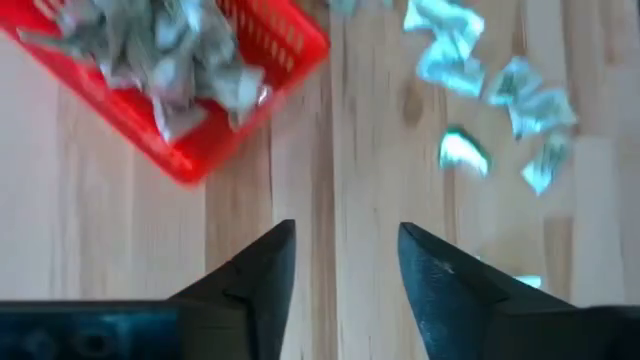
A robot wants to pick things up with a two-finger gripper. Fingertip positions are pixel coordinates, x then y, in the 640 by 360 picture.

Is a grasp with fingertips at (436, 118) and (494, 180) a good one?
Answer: Yes

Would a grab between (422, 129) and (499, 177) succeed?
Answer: Yes

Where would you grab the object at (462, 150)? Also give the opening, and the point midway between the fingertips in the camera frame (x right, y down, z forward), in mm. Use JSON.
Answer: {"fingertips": [[447, 174], [473, 137]], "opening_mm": 39, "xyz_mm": [109, -21, 253]}

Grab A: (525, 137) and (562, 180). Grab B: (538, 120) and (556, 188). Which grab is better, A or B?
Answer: A

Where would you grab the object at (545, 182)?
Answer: [[516, 143], [558, 181]]

